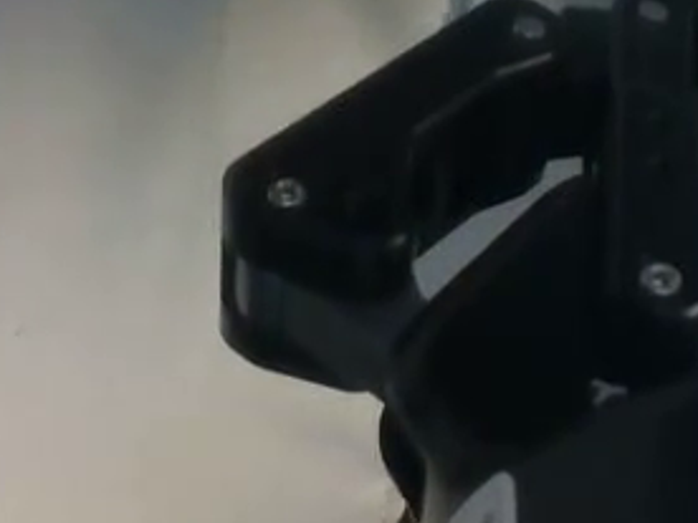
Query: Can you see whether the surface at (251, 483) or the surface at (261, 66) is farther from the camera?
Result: the surface at (251, 483)
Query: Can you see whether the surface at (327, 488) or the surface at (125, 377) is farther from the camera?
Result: the surface at (327, 488)
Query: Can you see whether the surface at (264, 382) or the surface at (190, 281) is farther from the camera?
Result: the surface at (264, 382)
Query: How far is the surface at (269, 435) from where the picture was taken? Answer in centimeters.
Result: 90.9 cm
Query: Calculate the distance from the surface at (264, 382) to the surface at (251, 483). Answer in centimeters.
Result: 9.6 cm
